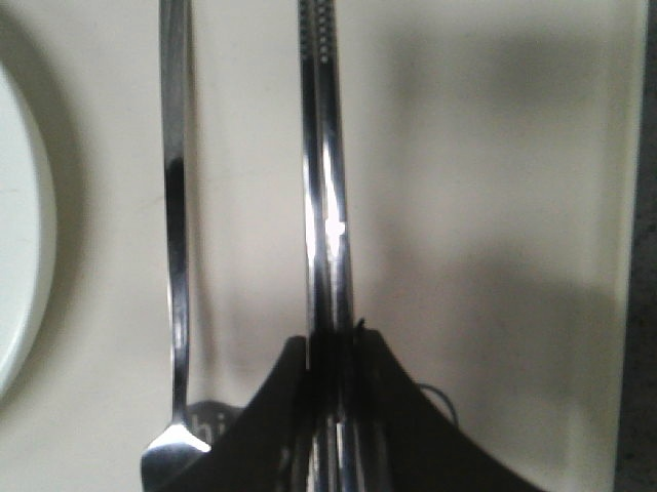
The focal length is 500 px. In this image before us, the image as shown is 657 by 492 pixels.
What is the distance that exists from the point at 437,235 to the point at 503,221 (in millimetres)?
20

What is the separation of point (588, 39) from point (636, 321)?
0.084 m

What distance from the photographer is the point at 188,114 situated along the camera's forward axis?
0.165 metres

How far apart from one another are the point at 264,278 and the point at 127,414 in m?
0.064

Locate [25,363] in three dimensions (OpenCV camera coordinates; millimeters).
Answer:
(-101, 44, 172)

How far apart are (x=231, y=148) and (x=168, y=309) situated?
2.22 inches

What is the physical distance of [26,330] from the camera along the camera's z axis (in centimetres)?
16.2

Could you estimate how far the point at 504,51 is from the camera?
15.3cm

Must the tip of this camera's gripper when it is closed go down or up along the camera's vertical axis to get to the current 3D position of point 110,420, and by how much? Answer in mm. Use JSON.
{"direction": "down", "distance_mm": 30}

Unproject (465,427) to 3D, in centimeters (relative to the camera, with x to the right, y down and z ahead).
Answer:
(4.3, 5.9, 15.5)

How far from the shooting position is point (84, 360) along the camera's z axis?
169 mm

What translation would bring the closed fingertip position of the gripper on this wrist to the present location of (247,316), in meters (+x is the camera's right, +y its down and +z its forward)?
(-0.028, -0.005, 0.046)

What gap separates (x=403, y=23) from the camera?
15.7 cm

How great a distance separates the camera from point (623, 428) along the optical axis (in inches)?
5.90

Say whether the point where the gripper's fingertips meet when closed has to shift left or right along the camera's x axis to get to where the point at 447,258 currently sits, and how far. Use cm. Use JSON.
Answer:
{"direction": "right", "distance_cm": 3.4}

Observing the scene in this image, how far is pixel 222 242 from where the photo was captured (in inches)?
6.45

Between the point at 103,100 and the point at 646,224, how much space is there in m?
0.174

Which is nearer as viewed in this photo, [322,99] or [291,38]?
[322,99]

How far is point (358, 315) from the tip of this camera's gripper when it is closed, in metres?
0.043

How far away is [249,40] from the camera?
0.534ft

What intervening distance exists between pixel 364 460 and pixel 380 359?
22mm

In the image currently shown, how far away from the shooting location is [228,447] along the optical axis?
7.2 centimetres

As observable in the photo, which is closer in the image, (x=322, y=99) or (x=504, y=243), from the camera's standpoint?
(x=322, y=99)

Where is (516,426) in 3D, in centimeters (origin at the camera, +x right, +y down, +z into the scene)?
(5.7, 5.8, 15.2)
